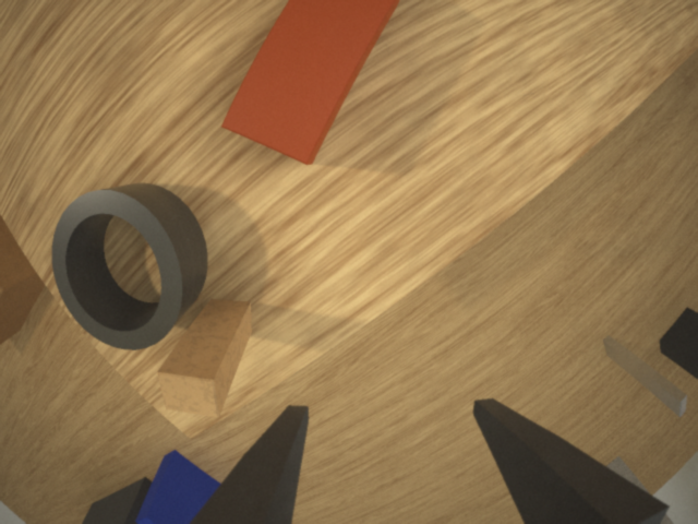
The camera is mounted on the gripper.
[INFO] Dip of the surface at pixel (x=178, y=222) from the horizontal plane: 90°
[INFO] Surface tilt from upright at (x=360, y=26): 90°
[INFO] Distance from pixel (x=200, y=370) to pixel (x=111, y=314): 104 mm
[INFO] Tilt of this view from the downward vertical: 17°
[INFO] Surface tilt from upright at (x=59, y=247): 90°
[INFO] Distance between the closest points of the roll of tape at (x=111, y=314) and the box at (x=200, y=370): 9 mm
